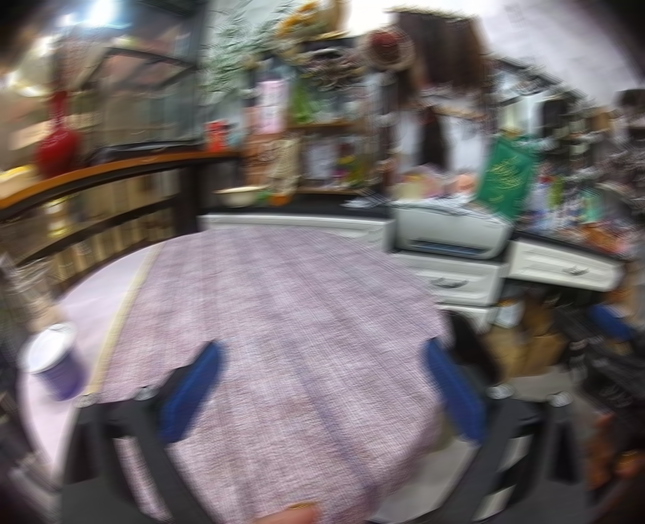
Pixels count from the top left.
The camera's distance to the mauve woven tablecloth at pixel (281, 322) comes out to 12.1 inches.
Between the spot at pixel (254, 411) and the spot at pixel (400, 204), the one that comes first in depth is the spot at pixel (254, 411).
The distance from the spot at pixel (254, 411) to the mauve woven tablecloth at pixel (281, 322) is 5.3 inches.
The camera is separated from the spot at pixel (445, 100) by 33.9 inches.
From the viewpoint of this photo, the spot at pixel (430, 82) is 32.4 inches away.
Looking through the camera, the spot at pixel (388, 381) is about 8.5 inches away.
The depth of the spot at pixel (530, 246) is 26.3 inches.
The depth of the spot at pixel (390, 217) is 31.0 inches.
